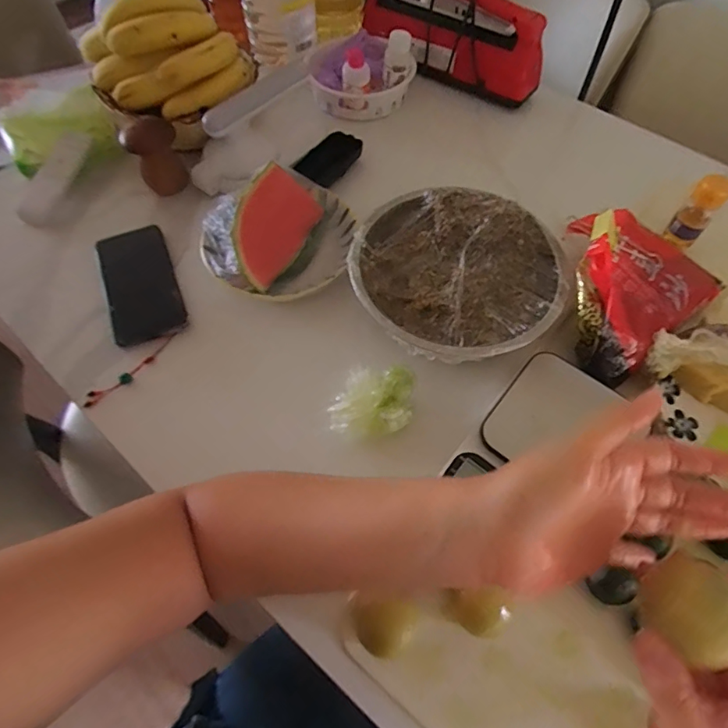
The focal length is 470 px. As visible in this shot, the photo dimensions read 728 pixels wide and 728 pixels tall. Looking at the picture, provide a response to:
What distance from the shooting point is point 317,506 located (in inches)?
12.11

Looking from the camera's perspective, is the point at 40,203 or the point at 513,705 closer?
the point at 513,705

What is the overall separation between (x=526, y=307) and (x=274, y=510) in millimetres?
300

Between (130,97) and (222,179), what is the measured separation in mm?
149

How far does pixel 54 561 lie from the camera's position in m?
0.268

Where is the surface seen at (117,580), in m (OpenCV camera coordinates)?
(-0.140, 0.123, 0.283)

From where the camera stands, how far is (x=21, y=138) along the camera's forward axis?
2.095 feet

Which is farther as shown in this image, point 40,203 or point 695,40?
point 695,40

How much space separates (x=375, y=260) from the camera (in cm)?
49.5

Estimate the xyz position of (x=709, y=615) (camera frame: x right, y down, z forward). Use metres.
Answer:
(0.163, 0.118, 0.221)

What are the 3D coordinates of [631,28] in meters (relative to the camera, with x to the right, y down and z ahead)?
(0.398, -0.499, 0.667)

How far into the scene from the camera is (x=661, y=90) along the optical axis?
0.754m

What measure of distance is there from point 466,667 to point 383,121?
2.152 feet

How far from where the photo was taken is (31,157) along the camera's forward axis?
0.627 metres

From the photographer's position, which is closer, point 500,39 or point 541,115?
point 500,39

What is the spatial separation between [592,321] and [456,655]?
0.306m

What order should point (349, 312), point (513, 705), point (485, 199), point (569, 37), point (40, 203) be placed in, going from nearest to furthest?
1. point (513, 705)
2. point (485, 199)
3. point (349, 312)
4. point (40, 203)
5. point (569, 37)

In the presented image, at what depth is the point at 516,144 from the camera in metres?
0.743

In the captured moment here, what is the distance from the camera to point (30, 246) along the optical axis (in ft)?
1.987

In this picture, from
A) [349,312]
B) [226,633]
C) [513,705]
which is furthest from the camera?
[226,633]

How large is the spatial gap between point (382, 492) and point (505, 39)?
0.643 metres

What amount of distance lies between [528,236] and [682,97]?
542 millimetres

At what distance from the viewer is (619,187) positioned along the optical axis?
77.5cm
